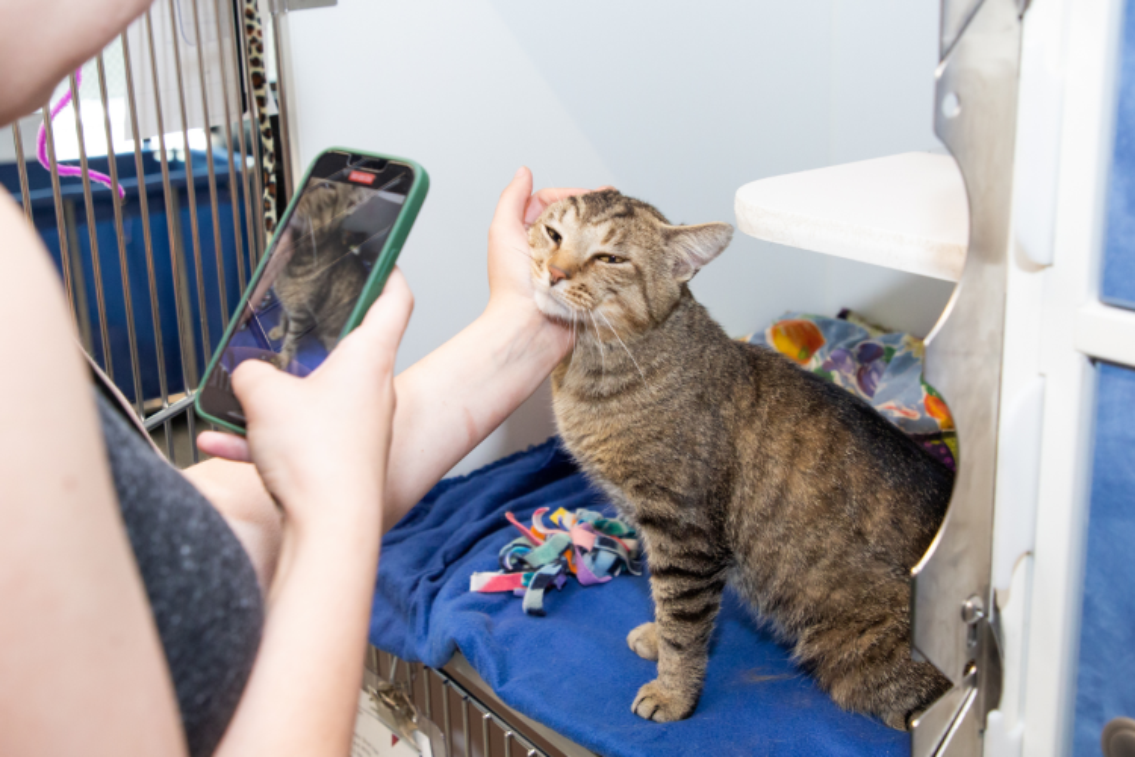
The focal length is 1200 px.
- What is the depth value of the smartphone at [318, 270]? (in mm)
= 567
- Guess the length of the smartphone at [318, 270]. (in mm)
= 153
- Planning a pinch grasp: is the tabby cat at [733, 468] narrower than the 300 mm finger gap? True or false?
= True.
